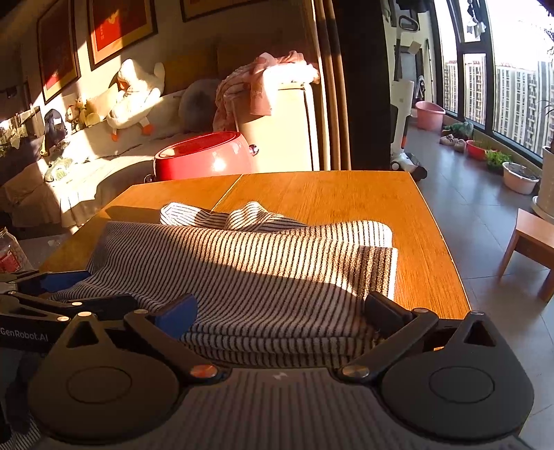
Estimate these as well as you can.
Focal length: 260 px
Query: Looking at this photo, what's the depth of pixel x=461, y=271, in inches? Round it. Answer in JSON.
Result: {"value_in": 34}
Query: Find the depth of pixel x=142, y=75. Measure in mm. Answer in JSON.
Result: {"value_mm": 1369}
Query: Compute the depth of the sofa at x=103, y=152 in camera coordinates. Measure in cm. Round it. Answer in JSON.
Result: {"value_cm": 155}
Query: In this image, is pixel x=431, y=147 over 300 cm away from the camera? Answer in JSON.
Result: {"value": false}
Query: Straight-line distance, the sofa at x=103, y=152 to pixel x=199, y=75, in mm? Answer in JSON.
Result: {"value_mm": 935}
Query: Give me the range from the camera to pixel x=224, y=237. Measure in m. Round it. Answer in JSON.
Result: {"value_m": 0.19}
